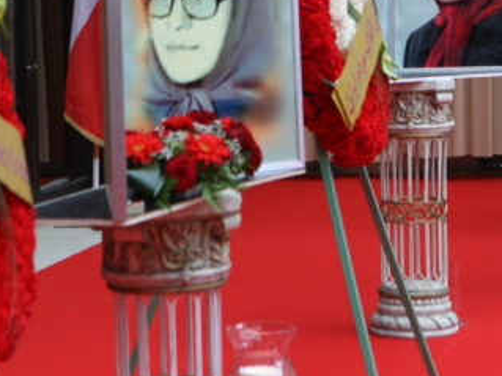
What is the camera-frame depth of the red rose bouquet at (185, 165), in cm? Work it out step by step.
Opposite edges: (126, 172), (260, 147)
Actual size across the view ≈ 27.7 cm
Size in the image = sqrt((260 - 126)^2 + (172 - 147)^2) = 136 px
Focal length ≈ 1580 px
Depth = focal length * actual size / size in the image = 1580 * 27.7 / 136 = 321.8 cm
